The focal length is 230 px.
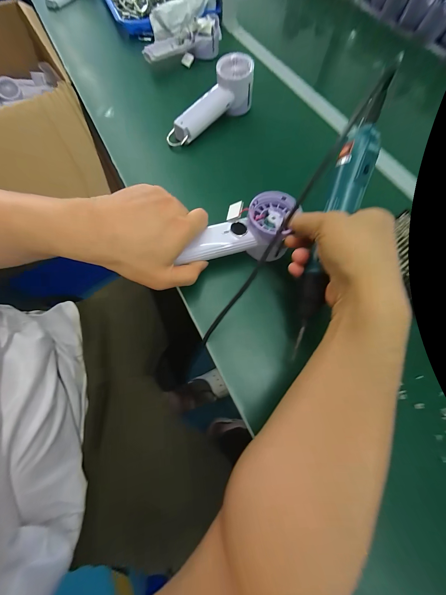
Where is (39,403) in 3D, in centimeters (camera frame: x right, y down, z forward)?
(-21.4, 12.3, 26.3)

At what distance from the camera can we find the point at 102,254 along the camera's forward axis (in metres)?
0.215

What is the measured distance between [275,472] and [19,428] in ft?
0.867

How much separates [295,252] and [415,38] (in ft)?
2.886

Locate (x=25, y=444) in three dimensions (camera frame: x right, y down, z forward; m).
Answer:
(-0.208, 0.155, 0.238)

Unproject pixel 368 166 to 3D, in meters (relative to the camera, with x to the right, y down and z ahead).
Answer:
(0.139, -0.124, 0.215)

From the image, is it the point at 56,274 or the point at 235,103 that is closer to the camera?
the point at 235,103

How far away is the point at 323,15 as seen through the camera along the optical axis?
30.33 inches

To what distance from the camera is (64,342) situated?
14.78 inches

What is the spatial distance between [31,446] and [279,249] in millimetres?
356

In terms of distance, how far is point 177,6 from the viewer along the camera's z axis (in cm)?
51.0

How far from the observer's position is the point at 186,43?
1.570 ft

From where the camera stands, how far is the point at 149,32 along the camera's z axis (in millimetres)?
525

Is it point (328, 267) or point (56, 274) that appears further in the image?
point (56, 274)

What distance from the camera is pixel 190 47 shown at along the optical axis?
1.592 feet

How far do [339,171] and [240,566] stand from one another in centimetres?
33.7

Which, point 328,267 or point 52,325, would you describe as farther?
point 52,325

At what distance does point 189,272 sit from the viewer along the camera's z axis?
9.97 inches

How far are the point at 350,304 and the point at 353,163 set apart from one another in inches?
5.69

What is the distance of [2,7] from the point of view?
1.998 feet

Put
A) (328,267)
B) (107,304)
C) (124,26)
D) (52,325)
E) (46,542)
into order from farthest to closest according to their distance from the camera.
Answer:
(124,26) > (107,304) > (52,325) > (46,542) > (328,267)

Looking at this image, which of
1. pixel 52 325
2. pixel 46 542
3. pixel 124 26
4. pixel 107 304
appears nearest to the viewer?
pixel 46 542

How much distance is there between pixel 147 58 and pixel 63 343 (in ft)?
1.929
